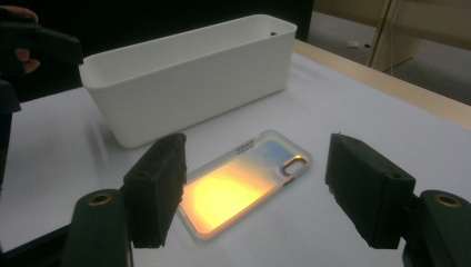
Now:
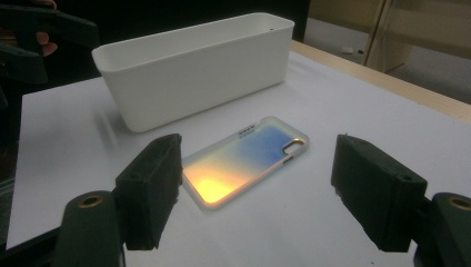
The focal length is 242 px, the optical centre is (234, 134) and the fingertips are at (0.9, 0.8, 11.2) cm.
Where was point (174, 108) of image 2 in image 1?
[168, 122]
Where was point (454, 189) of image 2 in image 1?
out of view
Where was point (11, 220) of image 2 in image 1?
out of view
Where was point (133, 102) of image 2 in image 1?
[122, 118]
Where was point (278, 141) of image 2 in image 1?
[278, 159]
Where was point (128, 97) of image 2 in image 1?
[116, 113]
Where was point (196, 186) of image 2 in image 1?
[189, 214]
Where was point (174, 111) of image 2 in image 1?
[168, 125]
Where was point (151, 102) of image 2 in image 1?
[142, 117]
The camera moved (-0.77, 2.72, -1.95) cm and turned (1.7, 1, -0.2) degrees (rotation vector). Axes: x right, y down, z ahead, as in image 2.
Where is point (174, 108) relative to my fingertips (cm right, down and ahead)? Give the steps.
Match in image 1: (168, 122)
Lens distortion: small
With the camera's turn undone = (168, 122) rotated by (-1.7, -1, 0.2) degrees = (164, 129)
Disparity in y = 129 - 108 = 21 px
Pixels from centre = 129 - 134 = -5 px
Depth = (focal length * move down - pixels from centre * move ahead) / disparity = (242 * 2.72 - (-5) * (-1.95)) / 21 = (658.24 - 9.75) / 21 = 648.49 / 21 = 30.9 cm
Right of the camera = (x - centre x) * depth / focal length = (174 - 234) * 30.9 / 242 = -7.7 cm
Down from the camera = (y - centre y) * depth / focal length = (108 - 134) * 30.9 / 242 = -3.3 cm
Offset = (right, down, depth) - fingertips = (-7.7, -3.3, 30.9) - (0.9, 0.8, 11.2) = (-8.6, -4.1, 19.7) cm
Between the fingers? no
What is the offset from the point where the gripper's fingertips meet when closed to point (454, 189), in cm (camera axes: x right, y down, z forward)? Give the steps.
Match in image 1: out of view, so can't triangulate
Depth ~ 23.0 cm
Right of the camera ~ 21.2 cm
Down from the camera ~ 5.3 cm
Offset = (right, down, depth) - fingertips = (21.2, 5.3, 23.0) - (0.9, 0.8, 11.2) = (20.3, 4.5, 11.8) cm
Between the fingers? no
